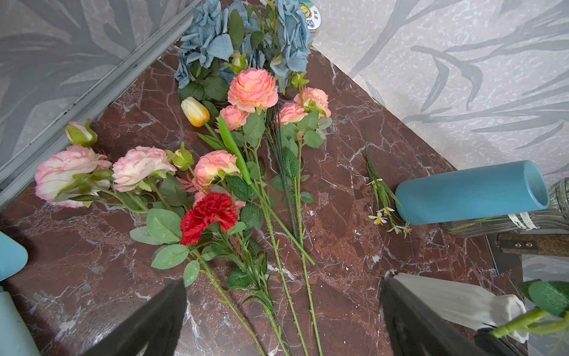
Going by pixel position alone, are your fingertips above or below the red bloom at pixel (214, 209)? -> In the picture, the fingertips are below the red bloom at pixel (214, 209).
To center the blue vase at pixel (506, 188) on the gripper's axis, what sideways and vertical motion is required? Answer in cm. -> The in-plane displacement from the gripper axis to the blue vase at pixel (506, 188) amounts to 34.8 cm right and 6.6 cm down.
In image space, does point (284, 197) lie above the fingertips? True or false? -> True.
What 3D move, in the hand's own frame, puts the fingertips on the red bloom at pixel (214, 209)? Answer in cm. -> In the end effector's own frame, reaching the red bloom at pixel (214, 209) takes a move of 8.1 cm left, 4.9 cm down and 13.0 cm forward.
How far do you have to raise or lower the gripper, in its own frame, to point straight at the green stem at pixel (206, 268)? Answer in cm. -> The TCP, moving up or down in the gripper's own frame to center on the green stem at pixel (206, 268), needs to go 14.1 cm down.
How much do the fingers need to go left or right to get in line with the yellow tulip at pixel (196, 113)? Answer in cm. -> About 13.4 cm left.
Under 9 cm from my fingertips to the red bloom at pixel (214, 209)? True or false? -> False.
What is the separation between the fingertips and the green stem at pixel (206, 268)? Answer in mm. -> I'd put it at 218 mm.
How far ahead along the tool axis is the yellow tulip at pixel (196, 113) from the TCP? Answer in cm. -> About 25.5 cm, forward only.
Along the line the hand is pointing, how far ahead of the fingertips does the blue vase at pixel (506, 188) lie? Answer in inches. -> Roughly 8.1 in.
